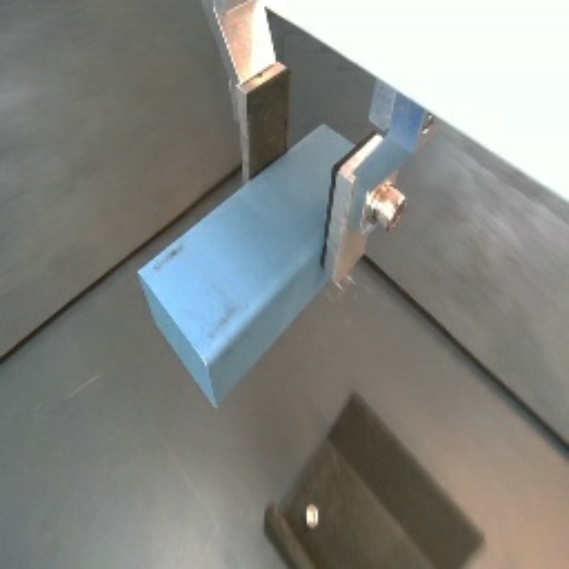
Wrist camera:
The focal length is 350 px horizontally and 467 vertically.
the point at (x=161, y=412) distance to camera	311 millimetres.
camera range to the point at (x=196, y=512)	278 millimetres.
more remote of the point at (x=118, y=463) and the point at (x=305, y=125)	The point at (x=305, y=125).
